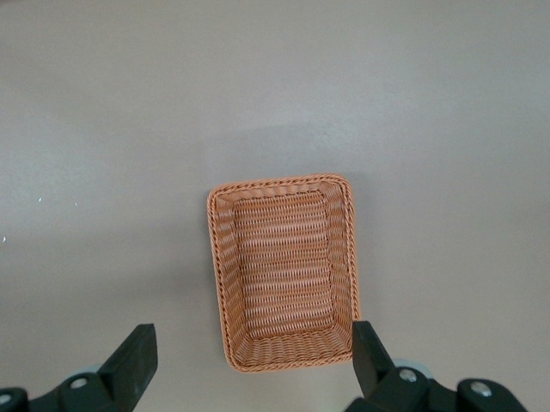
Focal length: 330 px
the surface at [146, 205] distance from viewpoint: 62cm
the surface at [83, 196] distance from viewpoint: 61cm
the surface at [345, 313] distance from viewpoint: 61cm
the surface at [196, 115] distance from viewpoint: 60cm
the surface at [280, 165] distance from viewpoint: 61cm
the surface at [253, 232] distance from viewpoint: 62cm
